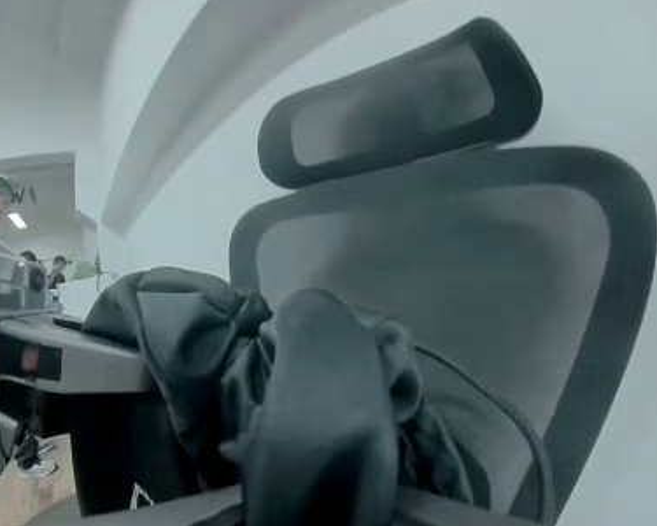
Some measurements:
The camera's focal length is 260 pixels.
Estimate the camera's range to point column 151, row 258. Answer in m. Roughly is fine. 1.20 m
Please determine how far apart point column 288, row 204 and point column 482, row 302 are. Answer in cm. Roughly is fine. 30 cm
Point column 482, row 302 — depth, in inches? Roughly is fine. 9 in
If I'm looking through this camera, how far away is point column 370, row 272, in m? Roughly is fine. 0.30 m
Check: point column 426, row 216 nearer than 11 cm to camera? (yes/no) no
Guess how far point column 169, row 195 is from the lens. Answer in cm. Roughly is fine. 97 cm
